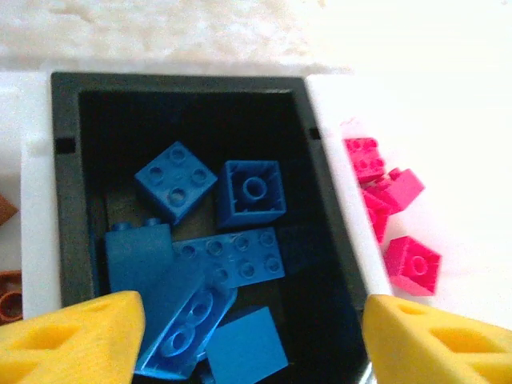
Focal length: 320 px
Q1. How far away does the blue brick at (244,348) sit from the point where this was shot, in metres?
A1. 0.159 metres.

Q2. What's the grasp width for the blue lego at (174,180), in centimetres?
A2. 3.3 centimetres.

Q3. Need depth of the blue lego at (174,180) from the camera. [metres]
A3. 0.168 metres.

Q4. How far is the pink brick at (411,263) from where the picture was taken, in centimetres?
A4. 21.9 centimetres.

